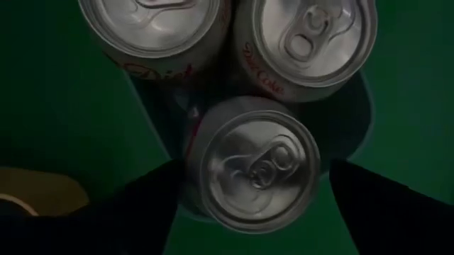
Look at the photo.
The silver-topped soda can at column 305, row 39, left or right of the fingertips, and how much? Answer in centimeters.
2.0cm to the right
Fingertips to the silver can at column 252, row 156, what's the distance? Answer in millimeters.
16mm
